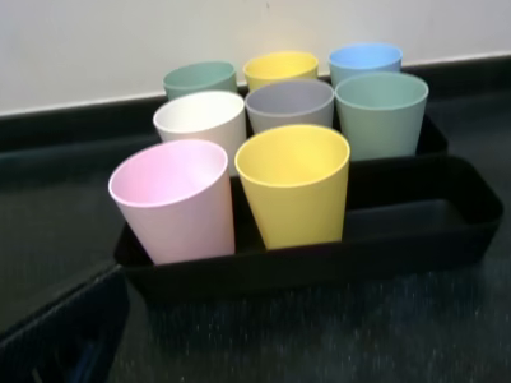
Determine whether the yellow cup at pixel (292, 160) is wider than 2 in. True or false? true
What's the grasp width for the pink cup at pixel (167, 218)? Use inches. Digits only. 2.6
distance from camera to the black tray at pixel (426, 208)? Use inches. Digits only. 13.5
Work out which of the grey cup at pixel (292, 101) and the yellow cup at pixel (292, 160) is closer to the camera. yellow cup
